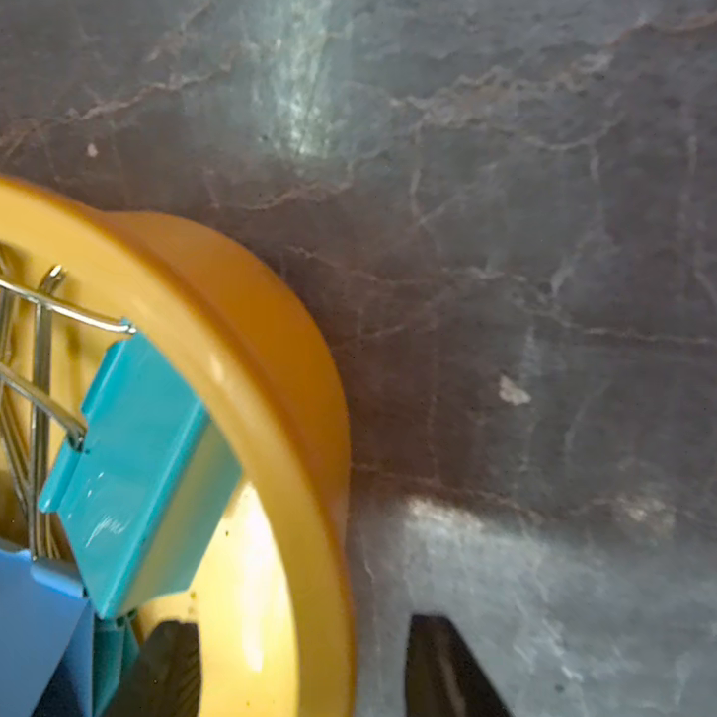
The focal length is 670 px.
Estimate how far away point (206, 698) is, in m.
0.151
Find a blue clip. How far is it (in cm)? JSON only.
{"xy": [137, 493], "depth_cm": 11.5}
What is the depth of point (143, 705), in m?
0.076
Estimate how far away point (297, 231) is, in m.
0.131
